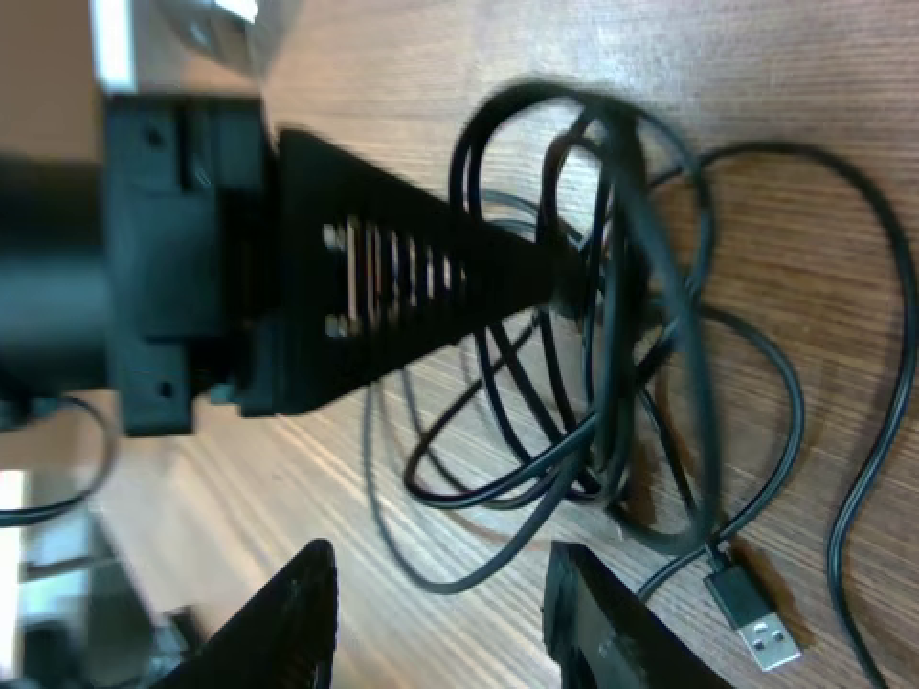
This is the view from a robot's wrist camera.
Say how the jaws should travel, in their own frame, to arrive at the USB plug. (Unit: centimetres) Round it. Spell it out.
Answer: Eight centimetres to the right, seven centimetres down and six centimetres forward.
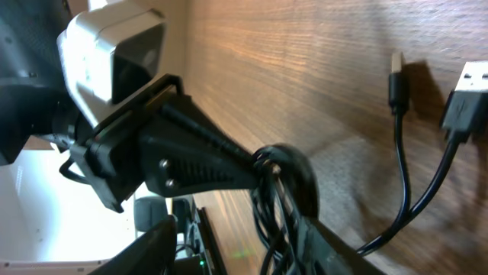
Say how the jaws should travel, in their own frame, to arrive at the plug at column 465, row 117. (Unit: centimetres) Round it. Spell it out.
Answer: Nine centimetres to the right, four centimetres up and two centimetres forward.
